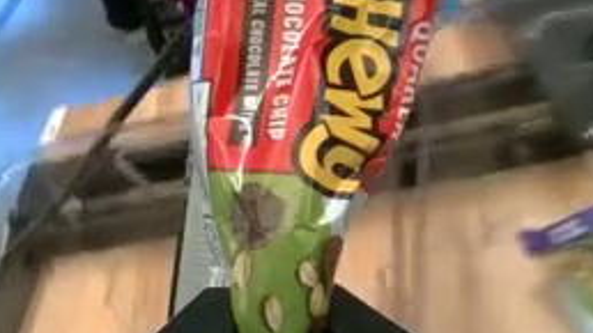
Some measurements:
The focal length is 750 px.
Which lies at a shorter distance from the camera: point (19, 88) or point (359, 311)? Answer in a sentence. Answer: Weighing point (19, 88) against point (359, 311) for camera distance, the nearer is point (359, 311).
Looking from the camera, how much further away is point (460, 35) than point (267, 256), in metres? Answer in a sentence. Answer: The distance from the camera to point (460, 35) exceeds that to point (267, 256) by 0.395 m.
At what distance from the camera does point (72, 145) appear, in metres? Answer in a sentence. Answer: The scene depth at point (72, 145) is 0.480 m.
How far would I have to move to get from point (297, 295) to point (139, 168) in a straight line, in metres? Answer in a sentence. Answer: Point (297, 295) and point (139, 168) sit about 0.365 m from each other.
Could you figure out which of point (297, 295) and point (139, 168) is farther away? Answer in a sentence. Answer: Measured from the camera, the farther of point (297, 295) and point (139, 168) is point (139, 168).
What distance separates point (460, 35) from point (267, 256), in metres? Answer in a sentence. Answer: As the crow flies, point (460, 35) to point (267, 256) is 0.419 m.
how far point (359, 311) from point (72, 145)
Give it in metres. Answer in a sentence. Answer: The real-world distance between point (359, 311) and point (72, 145) is approximately 0.416 m.
